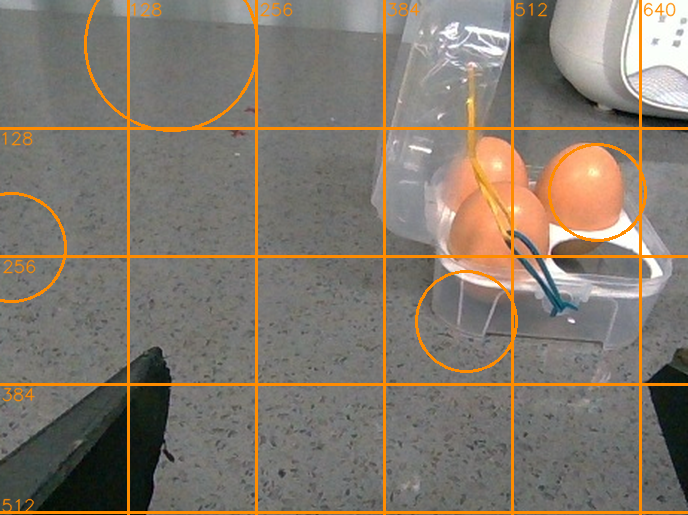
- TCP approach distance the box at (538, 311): 4.7 in
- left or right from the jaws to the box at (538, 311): Right
